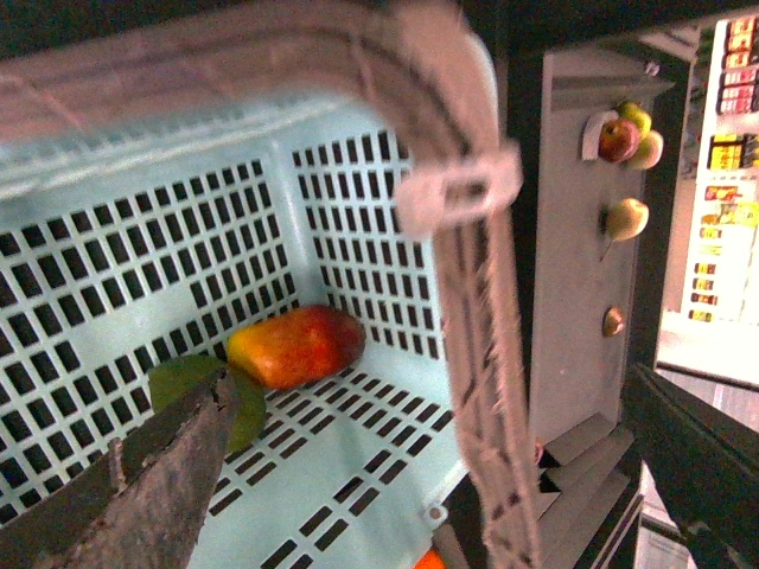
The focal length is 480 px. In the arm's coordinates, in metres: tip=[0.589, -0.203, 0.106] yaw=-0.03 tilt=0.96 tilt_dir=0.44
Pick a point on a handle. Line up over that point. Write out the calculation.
Handle: at (474, 357)
Going straight down, the gripper lands at: (6, 270)
Error right in the image ≈ 0.006 m
Error up in the image ≈ 0.005 m (as if seen from straight overhead; perspective puts the point's pixel below the landing spot)
Image right, in the arm's axes = (cos(yaw), sin(yaw)) = (cos(-0.03), sin(-0.03)) = (1.000, -0.030)
Image up, in the arm's axes = (-sin(yaw), cos(yaw)) = (0.030, 1.000)
Move = error right × image right + error up × image up = 0.006 × (1.000, -0.030) + 0.005 × (0.030, 1.000) = (0.006, 0.005) m
New position = tip + move = (0.589, -0.203) + (0.006, 0.005) = (0.595, -0.198) m
Distance to move = √(0.006² + 0.005²) = 0.008 m
Lined up before the move (within 0.02 m)? 0.008 < 0.02, so yes
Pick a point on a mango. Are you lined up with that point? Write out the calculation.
Mango: at (298, 346)
Going straight down, the gripper lands at: (6, 270)
Error right in the image ≈ 0.165 m
Error up in the image ≈ -0.064 m
Image right, in the arm's axes = (cos(yaw), sin(yaw)) = (cos(-0.03), sin(-0.03)) = (1.000, -0.030)
Image up, in the arm's axes = (-sin(yaw), cos(yaw)) = (0.030, 1.000)
Move = error right × image right + error up × image up = 0.165 × (1.000, -0.030) + (-0.064) × (0.030, 1.000) = (0.163, -0.069) m
New position = tip + move = (0.589, -0.203) + (0.163, -0.069) = (0.752, -0.272) m
Distance to move = √(0.163² + (-0.069)²) = 0.177 m
Lined up (within 0.02 m)? 0.177 ≥ 0.02, so no
